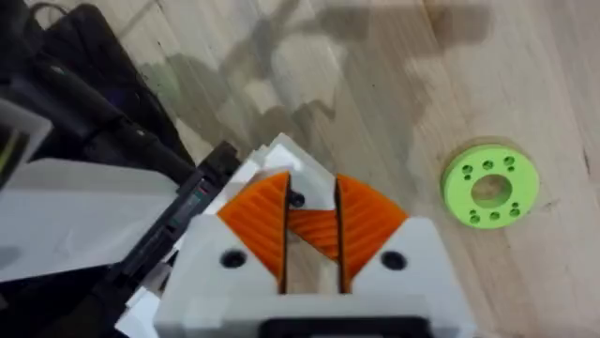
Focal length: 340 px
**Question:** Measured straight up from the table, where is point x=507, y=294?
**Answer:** 0.0cm.

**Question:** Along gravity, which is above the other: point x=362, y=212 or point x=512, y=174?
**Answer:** Point x=362, y=212.

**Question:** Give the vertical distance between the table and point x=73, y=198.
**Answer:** 24.1cm.

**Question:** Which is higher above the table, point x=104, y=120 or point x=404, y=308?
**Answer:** Point x=404, y=308.

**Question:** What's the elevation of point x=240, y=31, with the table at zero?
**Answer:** 0.0cm.

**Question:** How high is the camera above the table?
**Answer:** 35.7cm.

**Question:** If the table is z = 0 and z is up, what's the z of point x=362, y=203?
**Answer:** 24.6cm.

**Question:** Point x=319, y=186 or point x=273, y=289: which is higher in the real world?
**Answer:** Point x=273, y=289.

